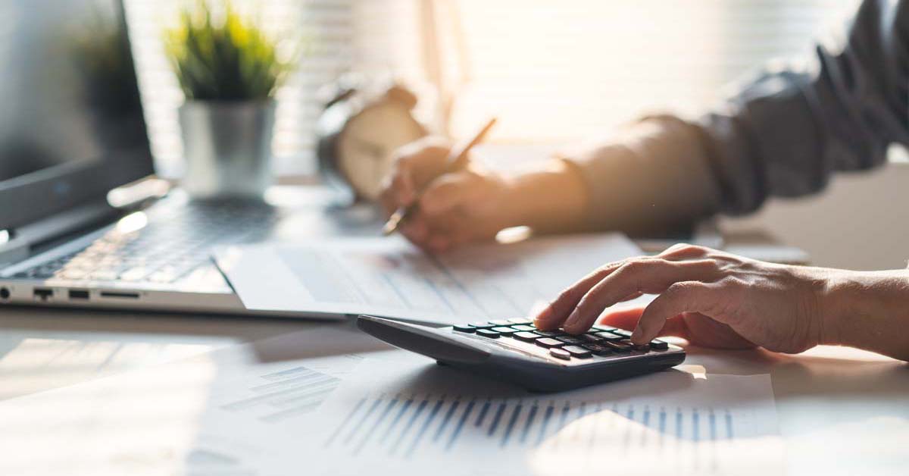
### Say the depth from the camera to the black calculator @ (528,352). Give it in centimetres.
Depth: 70.7cm.

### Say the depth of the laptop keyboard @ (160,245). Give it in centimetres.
Depth: 97.5cm.

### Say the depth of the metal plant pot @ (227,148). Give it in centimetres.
Depth: 123.1cm.

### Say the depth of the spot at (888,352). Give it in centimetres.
Depth: 75.2cm.

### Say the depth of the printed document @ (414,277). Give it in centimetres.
Depth: 89.4cm.

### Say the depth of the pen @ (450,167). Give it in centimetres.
Depth: 102.5cm.

